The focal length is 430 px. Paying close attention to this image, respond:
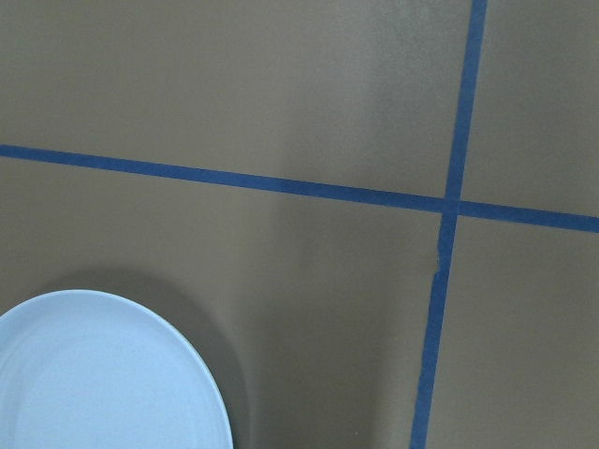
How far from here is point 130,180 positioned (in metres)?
0.336

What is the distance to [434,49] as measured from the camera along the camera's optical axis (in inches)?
11.84

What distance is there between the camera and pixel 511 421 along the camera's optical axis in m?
0.276

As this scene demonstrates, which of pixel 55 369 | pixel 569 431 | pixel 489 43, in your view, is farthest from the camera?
pixel 55 369

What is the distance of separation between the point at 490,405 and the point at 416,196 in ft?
0.470

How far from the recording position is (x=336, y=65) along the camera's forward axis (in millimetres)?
312

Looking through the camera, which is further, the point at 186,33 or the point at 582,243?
the point at 186,33

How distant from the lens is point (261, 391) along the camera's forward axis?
12.03 inches

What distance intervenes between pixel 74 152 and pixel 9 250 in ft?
0.318

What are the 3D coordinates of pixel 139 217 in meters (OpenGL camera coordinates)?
(-0.123, 0.004, -0.332)

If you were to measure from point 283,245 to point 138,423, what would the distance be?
167 mm

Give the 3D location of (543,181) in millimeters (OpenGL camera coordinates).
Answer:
(158, 27, -282)

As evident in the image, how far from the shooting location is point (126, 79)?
34.2cm

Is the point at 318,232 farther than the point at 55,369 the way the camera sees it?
No

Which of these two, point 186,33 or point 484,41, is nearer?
point 484,41

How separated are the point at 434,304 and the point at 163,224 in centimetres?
20.5

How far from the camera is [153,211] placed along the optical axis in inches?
13.01

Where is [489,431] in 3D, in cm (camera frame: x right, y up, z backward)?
(12.2, -13.4, -27.7)

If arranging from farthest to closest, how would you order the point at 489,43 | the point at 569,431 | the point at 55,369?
1. the point at 55,369
2. the point at 489,43
3. the point at 569,431

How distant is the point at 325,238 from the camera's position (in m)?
0.305

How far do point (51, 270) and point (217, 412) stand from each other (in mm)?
176

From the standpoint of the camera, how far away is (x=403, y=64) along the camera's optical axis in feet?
0.997

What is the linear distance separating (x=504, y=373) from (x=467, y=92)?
0.616 ft
